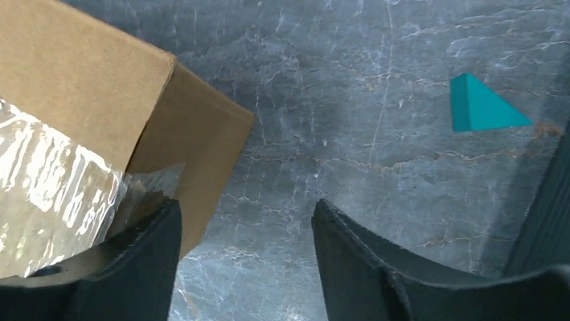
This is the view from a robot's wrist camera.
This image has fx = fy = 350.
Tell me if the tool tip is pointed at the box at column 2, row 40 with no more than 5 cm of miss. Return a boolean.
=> false
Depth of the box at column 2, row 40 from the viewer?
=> 10 cm
